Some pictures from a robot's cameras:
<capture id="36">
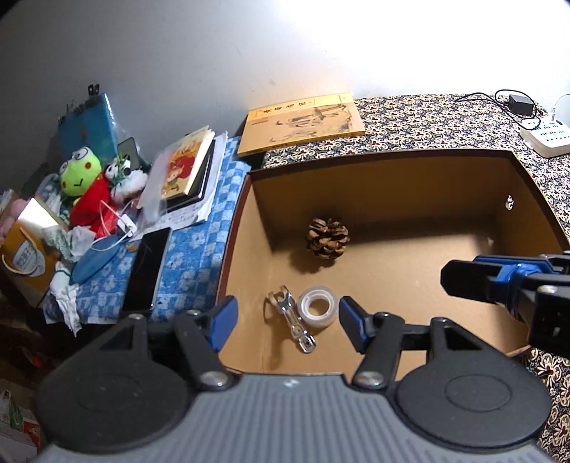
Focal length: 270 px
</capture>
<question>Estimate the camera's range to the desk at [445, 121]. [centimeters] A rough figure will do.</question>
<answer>45 centimetres</answer>
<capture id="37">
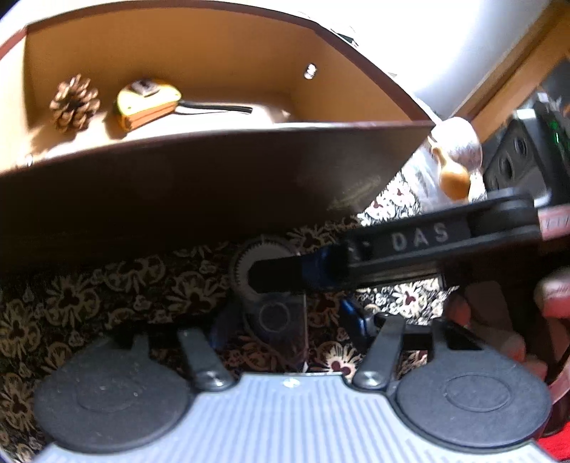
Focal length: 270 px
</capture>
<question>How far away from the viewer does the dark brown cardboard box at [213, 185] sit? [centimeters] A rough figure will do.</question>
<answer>10 centimetres</answer>
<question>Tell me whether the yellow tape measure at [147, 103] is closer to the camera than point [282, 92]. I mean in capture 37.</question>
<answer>Yes</answer>
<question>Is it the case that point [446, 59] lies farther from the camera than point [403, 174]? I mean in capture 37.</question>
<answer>Yes</answer>
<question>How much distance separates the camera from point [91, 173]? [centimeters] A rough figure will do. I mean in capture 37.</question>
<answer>6 centimetres</answer>
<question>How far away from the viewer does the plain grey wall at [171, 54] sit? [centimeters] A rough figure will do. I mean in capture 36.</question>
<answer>46 centimetres</answer>
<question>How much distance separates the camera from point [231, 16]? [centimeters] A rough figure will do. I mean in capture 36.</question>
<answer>41 centimetres</answer>
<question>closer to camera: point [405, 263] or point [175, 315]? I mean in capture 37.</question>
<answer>Point [405, 263]</answer>
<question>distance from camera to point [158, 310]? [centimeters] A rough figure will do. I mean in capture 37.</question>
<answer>14 centimetres</answer>
